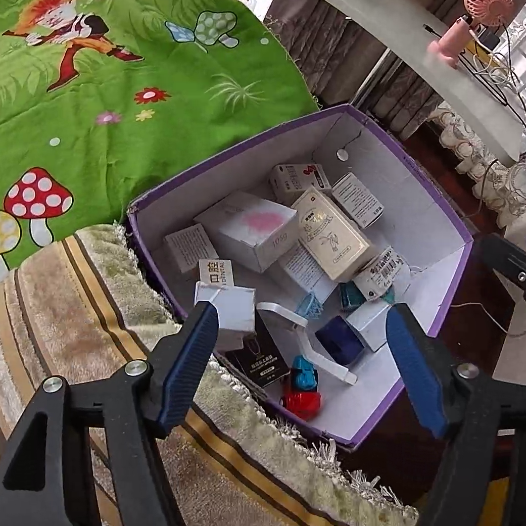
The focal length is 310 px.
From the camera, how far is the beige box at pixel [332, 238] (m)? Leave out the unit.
0.315
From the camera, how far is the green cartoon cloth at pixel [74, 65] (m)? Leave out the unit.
0.239
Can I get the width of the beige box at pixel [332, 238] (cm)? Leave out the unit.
5.3
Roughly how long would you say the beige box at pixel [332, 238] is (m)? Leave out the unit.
0.099
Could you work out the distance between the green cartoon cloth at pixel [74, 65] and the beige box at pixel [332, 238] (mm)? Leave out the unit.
344
